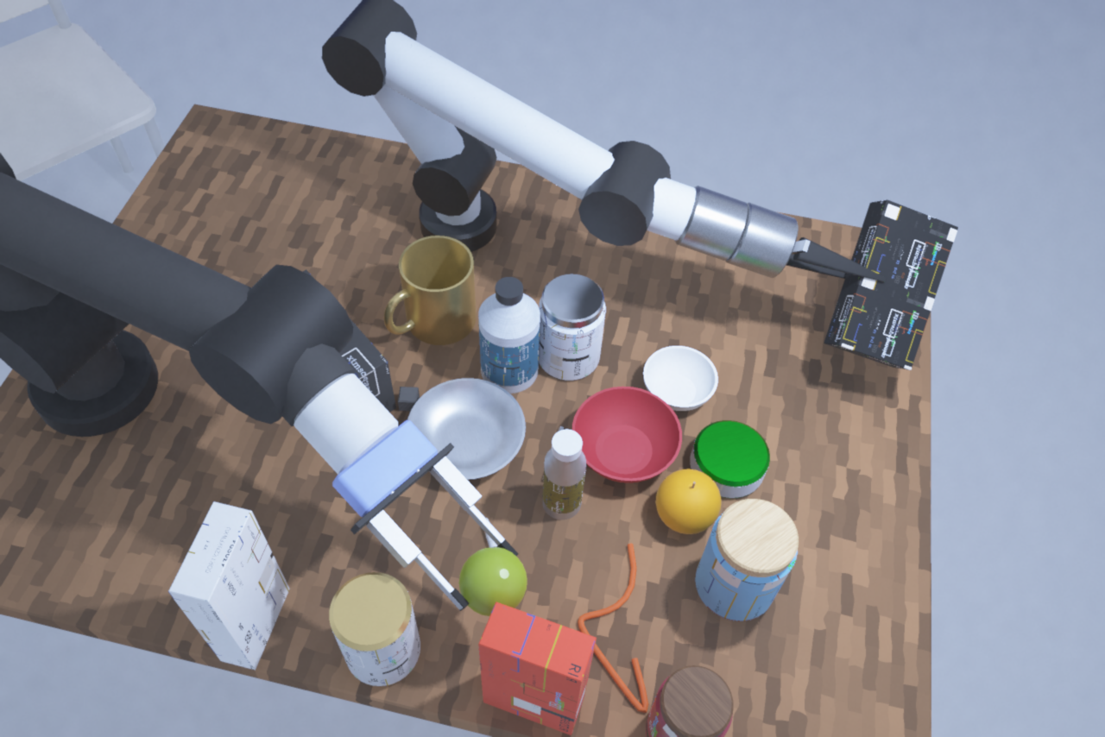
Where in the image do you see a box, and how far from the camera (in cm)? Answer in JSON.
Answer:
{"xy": [534, 667], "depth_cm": 79.1}

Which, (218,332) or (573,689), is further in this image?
(218,332)

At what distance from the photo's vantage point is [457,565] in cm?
100.9

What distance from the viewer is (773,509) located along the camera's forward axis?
922 mm

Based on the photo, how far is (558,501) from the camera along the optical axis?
1011 mm

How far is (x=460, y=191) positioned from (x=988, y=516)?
1.54m

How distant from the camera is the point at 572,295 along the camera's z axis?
3.531 feet

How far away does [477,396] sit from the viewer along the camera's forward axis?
111.6 centimetres

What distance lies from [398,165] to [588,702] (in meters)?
0.78

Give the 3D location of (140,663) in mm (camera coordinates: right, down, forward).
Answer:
(-806, 576, 1876)

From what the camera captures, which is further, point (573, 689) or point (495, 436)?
point (495, 436)

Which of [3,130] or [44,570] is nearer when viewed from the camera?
[44,570]

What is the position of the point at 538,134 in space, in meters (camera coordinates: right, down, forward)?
(-0.015, -0.253, 1.034)

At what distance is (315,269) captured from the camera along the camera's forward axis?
123.7cm

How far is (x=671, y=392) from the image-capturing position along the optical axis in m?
1.14

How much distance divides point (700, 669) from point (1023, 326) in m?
1.95

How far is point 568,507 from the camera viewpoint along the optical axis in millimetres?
1020

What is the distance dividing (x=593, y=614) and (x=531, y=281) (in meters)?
0.45
